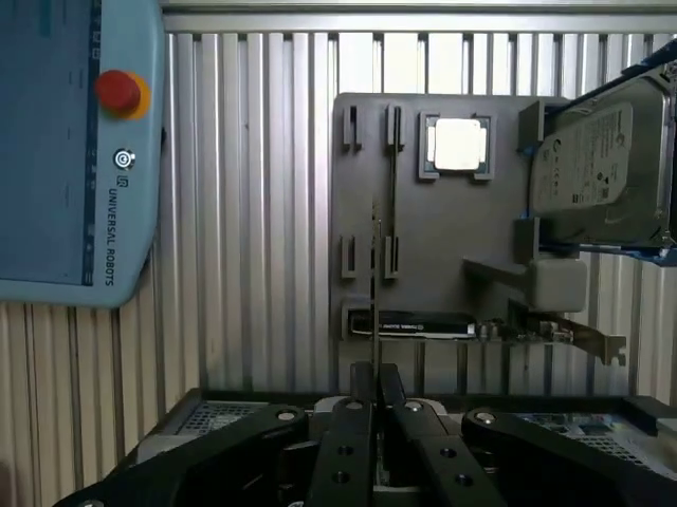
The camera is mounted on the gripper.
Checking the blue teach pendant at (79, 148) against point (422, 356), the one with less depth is the blue teach pendant at (79, 148).
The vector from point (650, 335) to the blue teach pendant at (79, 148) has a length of 20.6 inches.
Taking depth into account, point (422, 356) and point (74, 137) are 13.7 inches apart.
